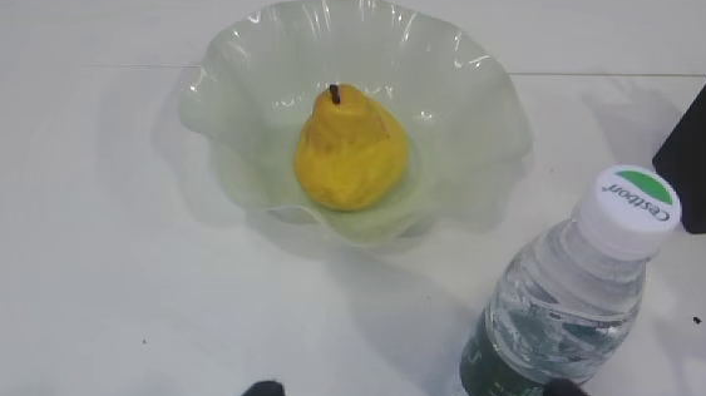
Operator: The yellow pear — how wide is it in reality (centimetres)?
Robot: Close to 7.2 centimetres.
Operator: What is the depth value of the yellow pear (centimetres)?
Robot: About 36.1 centimetres from the camera.
